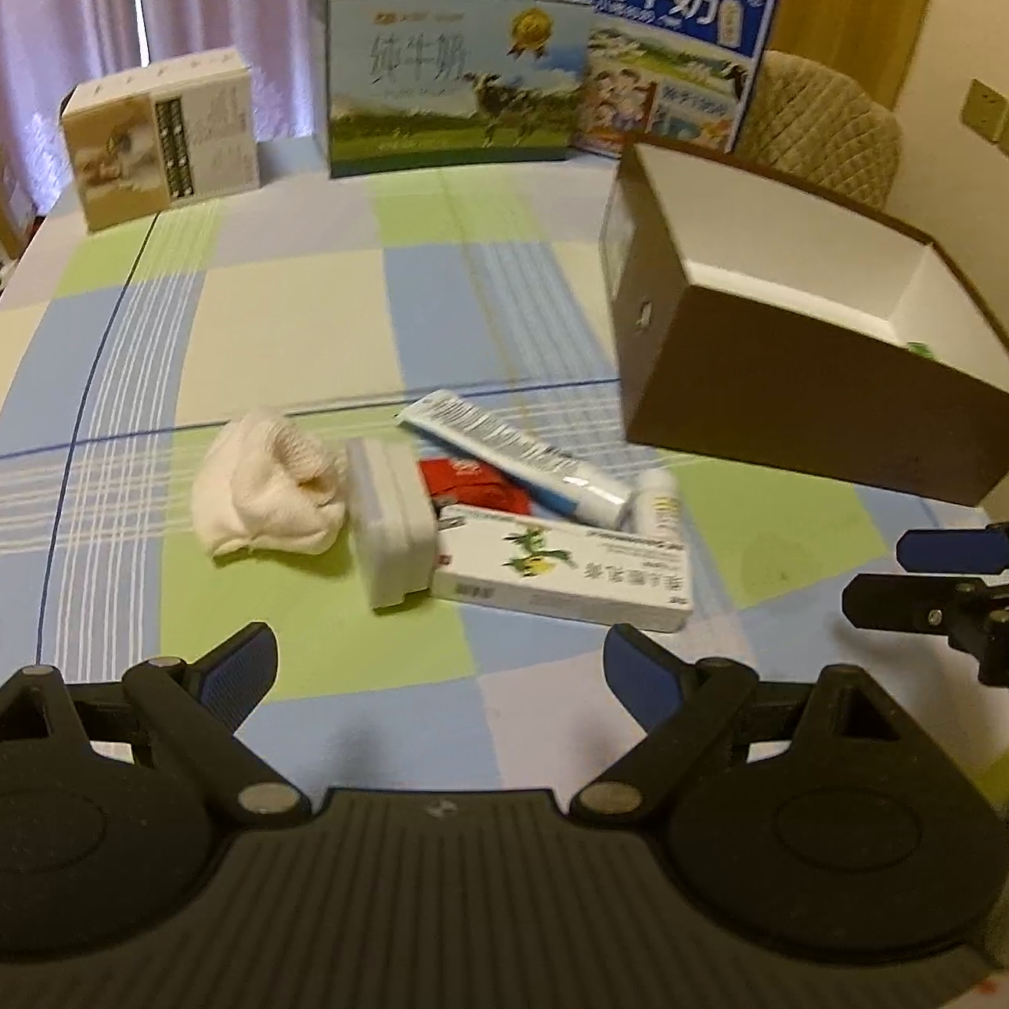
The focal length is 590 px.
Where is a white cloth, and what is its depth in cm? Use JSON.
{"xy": [268, 488], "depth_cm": 25.0}
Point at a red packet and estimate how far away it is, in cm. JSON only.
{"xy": [455, 481], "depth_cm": 29.5}
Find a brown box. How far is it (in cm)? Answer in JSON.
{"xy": [780, 318], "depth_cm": 25.3}
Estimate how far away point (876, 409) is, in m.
0.284
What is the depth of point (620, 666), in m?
0.130
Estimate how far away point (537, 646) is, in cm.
26.8
